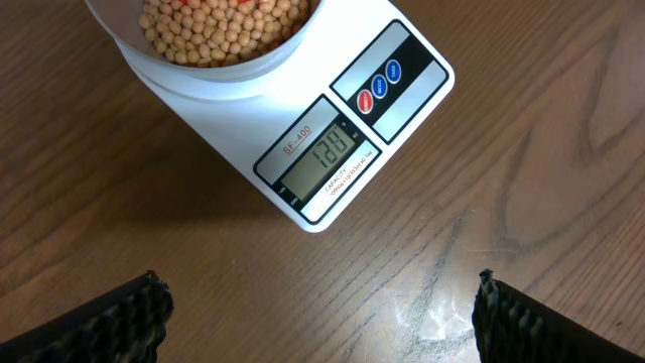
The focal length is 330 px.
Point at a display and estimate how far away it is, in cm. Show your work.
Pixel: (335, 145)
Edge pixels: (292, 192), (345, 133)
Size in pixels = √((345 - 292)² + (192 - 133)²) = 79 px
True size ≈ 5.2 cm
Depth = focal length · true size / size in pixels = 330 · 5.2 / 79 = 21.7 cm
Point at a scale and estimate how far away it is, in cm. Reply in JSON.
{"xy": [307, 125], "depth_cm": 21.2}
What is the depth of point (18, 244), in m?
0.21
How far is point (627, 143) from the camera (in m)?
0.25
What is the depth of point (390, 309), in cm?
22.6
